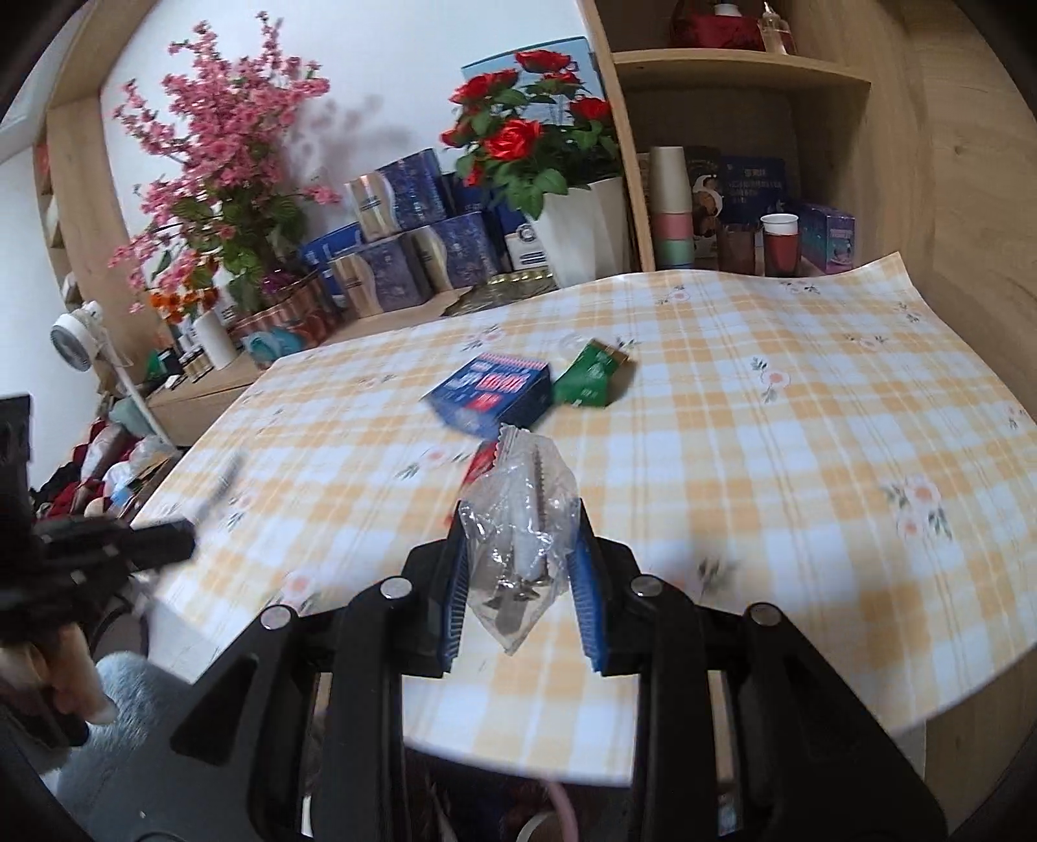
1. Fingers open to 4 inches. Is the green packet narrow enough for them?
Yes
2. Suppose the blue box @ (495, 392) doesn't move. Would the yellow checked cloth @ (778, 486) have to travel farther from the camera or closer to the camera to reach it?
farther
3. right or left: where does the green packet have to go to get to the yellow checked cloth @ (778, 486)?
right
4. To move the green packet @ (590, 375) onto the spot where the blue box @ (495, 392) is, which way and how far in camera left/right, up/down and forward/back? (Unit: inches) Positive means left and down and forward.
[3.2, 0.6, -0.1]
